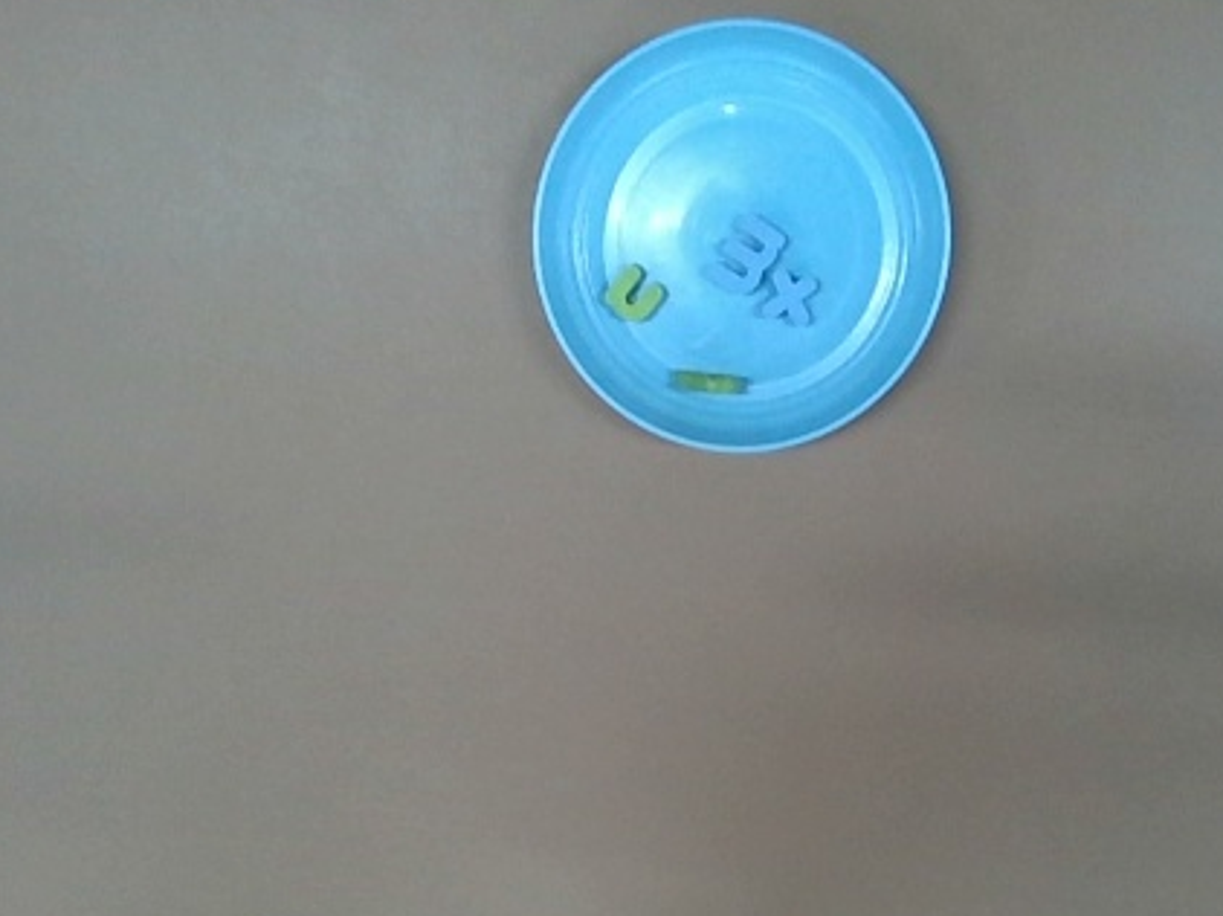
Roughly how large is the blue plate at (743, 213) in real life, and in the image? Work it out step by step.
Actual span ≈ 19.9 cm
Opposite edges: (741, 21), (741, 450)
Span in the image = 450 - 21 = 429 px
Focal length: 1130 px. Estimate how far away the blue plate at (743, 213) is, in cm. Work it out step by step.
Depth = focal length * actual span / span in the image = 1130 * 19.9 / 429 = 52.4 cm
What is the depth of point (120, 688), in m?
0.64
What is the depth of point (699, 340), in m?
0.57
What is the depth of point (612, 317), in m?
0.56
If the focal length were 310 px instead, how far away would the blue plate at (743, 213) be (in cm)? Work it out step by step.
Depth = focal length * actual span / span in the image = 310 * 19.9 / 429 = 14.4 cm
